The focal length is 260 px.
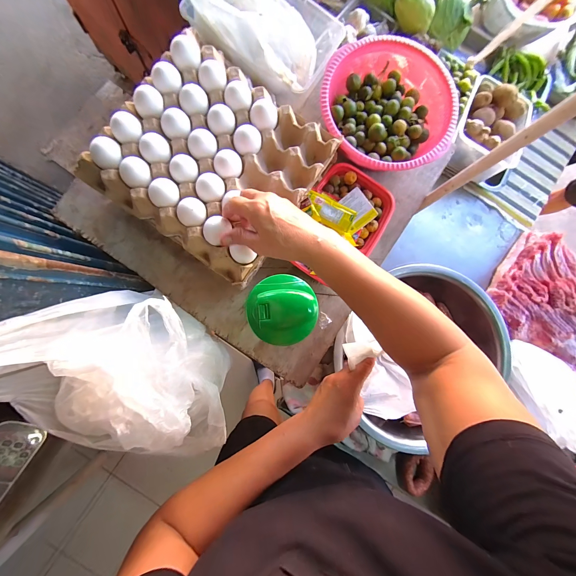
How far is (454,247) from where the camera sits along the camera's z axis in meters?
0.690

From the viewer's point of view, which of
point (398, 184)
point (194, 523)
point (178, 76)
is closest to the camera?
point (194, 523)

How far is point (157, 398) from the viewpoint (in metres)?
0.274

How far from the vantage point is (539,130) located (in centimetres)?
31.0

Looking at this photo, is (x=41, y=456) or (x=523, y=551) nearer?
(x=523, y=551)

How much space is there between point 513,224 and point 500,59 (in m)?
0.444

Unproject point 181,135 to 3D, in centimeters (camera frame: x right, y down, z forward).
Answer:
(-16.0, -23.0, 38.6)

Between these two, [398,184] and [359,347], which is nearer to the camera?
[359,347]

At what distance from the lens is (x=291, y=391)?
60.3 centimetres

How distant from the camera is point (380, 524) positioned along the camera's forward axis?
8.37 inches

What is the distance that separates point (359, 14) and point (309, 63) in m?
0.275

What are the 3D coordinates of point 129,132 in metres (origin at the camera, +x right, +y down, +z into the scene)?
(-0.230, -0.226, 0.372)

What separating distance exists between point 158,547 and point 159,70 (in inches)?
23.87

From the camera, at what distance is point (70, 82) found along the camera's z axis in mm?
1321

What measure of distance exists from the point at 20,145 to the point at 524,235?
7.033 ft

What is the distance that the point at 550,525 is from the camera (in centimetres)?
15.4

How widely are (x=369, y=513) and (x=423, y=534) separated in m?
0.052

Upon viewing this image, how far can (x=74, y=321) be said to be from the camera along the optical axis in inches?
11.82

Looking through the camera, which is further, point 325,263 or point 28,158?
point 28,158

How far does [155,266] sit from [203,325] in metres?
0.143

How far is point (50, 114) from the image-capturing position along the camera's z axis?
129.7 centimetres

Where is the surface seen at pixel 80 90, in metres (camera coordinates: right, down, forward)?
(-1.072, -1.022, 1.324)

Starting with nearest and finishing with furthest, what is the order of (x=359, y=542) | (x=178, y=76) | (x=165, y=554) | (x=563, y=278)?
1. (x=359, y=542)
2. (x=165, y=554)
3. (x=178, y=76)
4. (x=563, y=278)
